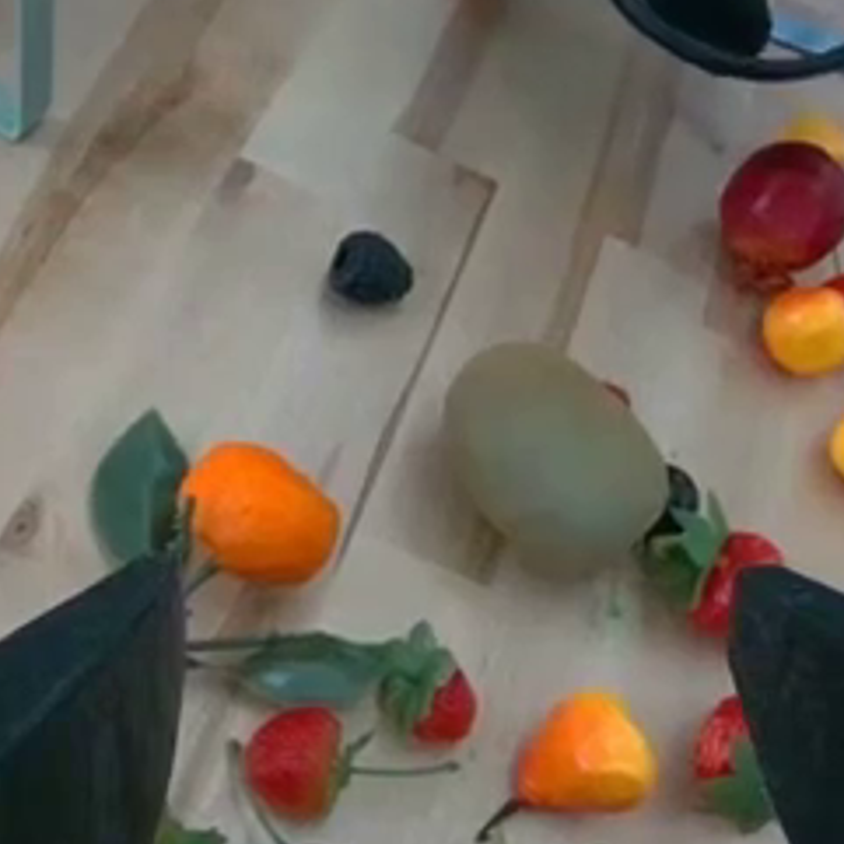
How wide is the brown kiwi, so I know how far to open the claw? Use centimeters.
7.2 cm

